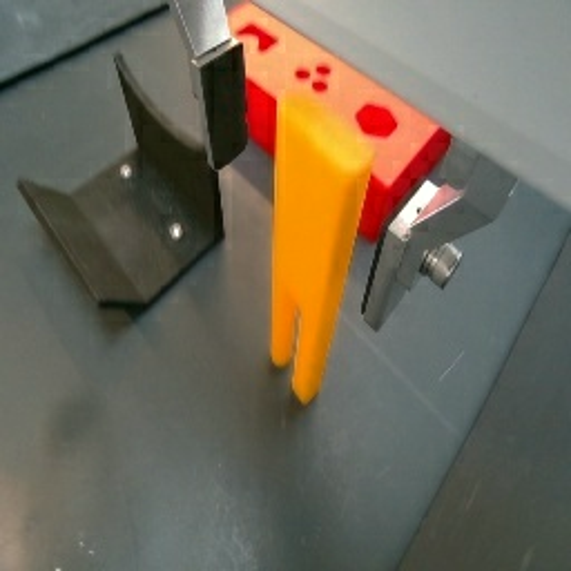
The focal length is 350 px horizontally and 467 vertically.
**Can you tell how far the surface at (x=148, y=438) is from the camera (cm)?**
Roughly 22.2 cm

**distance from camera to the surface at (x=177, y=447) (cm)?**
Roughly 22.0 cm

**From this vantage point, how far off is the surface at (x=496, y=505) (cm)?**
Roughly 18.1 cm

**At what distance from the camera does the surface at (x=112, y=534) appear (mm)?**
Roughly 198 mm

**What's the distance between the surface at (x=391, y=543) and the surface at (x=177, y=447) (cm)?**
Roughly 13.6 cm

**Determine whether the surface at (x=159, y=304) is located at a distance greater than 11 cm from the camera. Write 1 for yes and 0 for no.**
1

